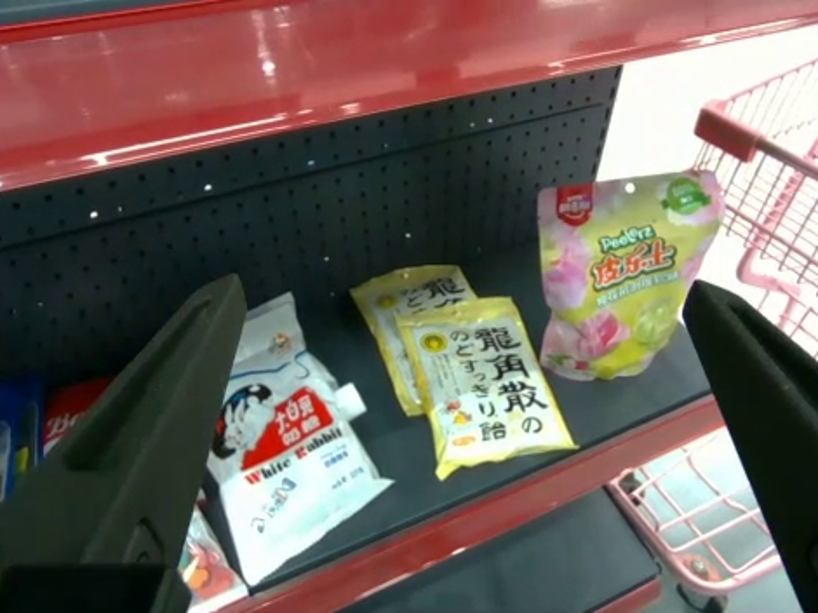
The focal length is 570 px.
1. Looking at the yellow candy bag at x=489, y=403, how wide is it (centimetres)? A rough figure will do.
About 12 cm.
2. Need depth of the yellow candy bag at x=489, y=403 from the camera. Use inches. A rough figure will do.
21 in.
